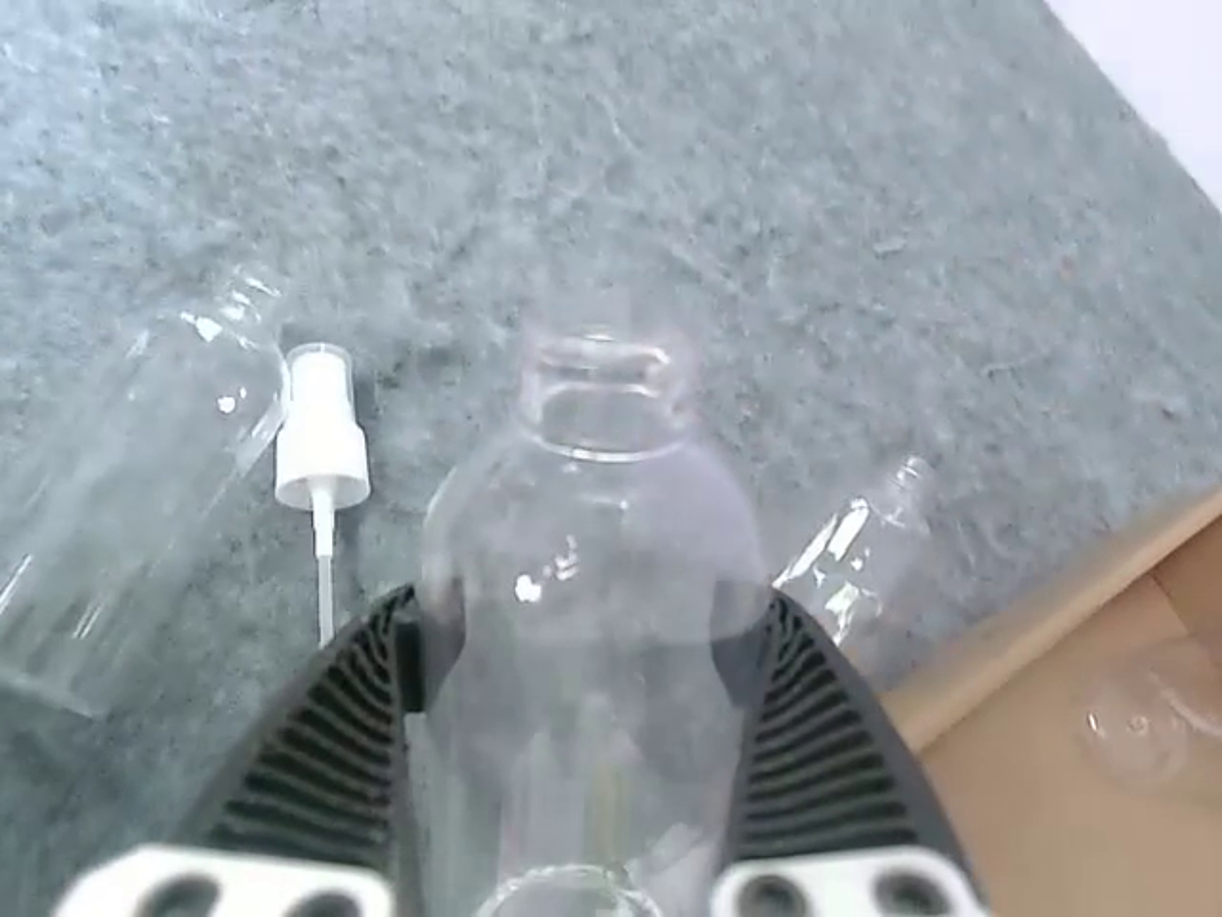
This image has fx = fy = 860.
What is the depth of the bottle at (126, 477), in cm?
21.5
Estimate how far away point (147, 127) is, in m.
0.260
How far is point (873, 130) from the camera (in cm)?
35.4
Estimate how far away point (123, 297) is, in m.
0.238
